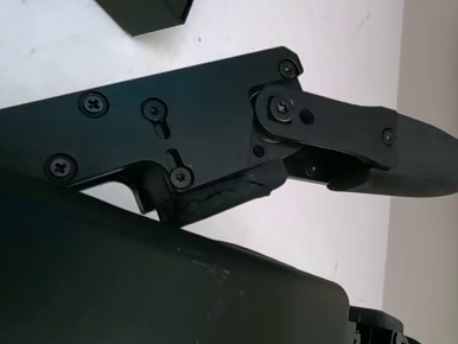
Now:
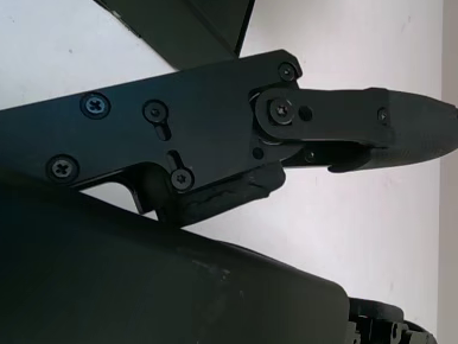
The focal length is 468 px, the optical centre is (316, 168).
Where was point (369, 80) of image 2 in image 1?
[326, 72]
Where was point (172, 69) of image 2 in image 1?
[124, 33]
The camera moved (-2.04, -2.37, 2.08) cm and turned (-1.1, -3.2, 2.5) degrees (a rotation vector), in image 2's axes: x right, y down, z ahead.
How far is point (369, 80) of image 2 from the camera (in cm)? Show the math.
Match in image 1: (326, 72)
Lens distortion: small
With the camera's turn undone = (326, 72) rotated by (1.1, 3.2, -2.5) degrees = (348, 61)
Disparity in x = 348 − 369 = -21 px
Pixels from centre = 348 − 316 = 32 px
Depth = (focal length × move right − pixels from centre × move ahead) / disparity = (468 × (-2.04) − 32 × 2.08) / (-21) = (-954.72 − 66.56) / (-21) = -1021.28 / (-21) = 48.6 cm
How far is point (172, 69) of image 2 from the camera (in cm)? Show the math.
Match in image 1: (124, 33)
Lens distortion: small
With the camera's turn undone = (124, 33) rotated by (1.1, 3.2, -2.5) degrees = (147, 34)
Disparity in y = 34 − 69 = -35 px
Pixels from centre = 34 − 168 = -134 px
Depth = (focal length × move down − pixels from centre × move ahead) / disparity = (468 × (-2.37) − (-134) × 2.08) / (-35) = (-1109.16 − (-278.72)) / (-35) = -830.44 / (-35) = 23.7 cm
